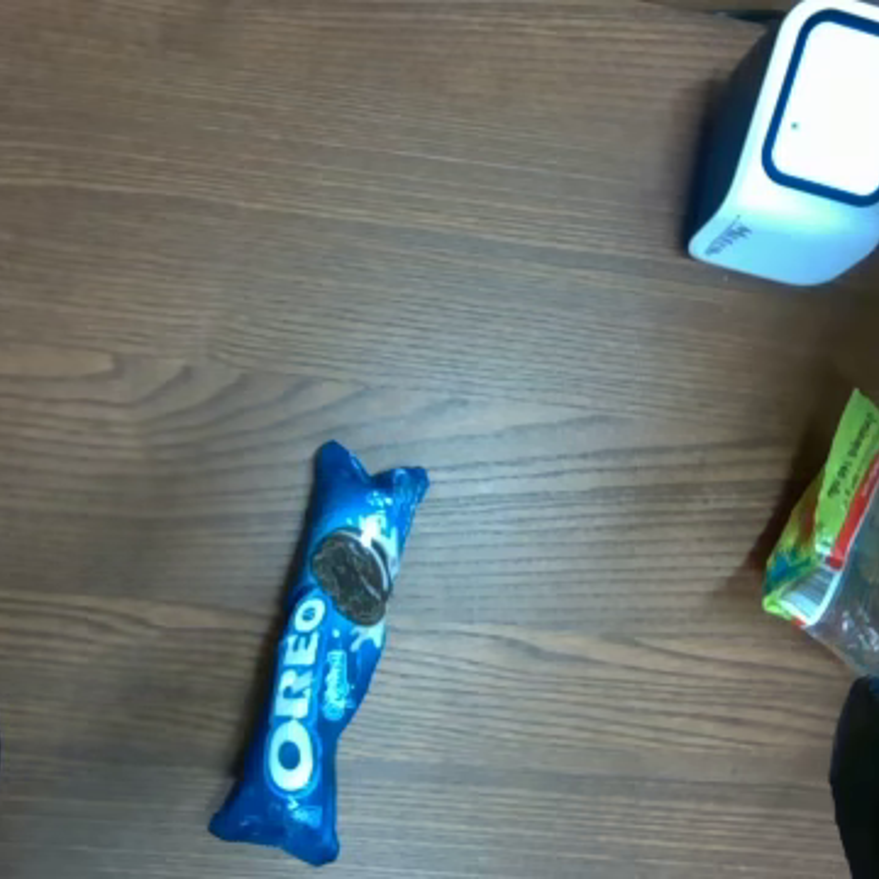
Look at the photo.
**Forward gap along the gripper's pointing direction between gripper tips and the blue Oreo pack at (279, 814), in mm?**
177 mm in the pointing direction.

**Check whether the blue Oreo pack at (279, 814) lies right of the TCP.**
no

